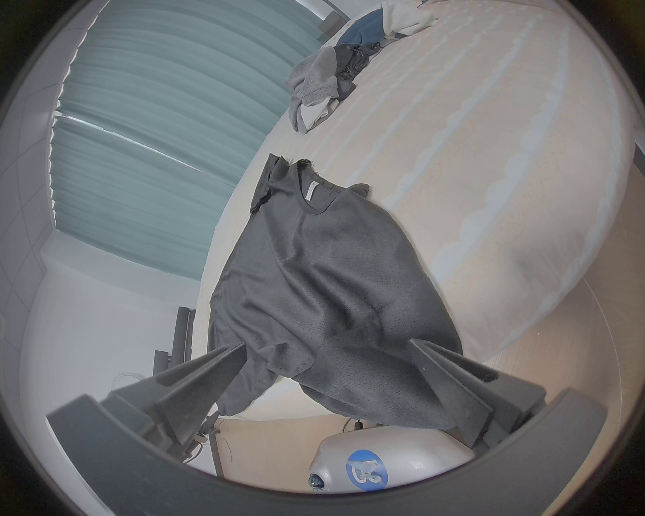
Compute the depth of point (439, 299) in camera coordinates. Round it.
=> about 10 cm
distance from camera to point (242, 106)? Round it.
=> about 108 cm
Tell me the distance from the viewpoint to point (183, 201). Round it.
=> about 150 cm
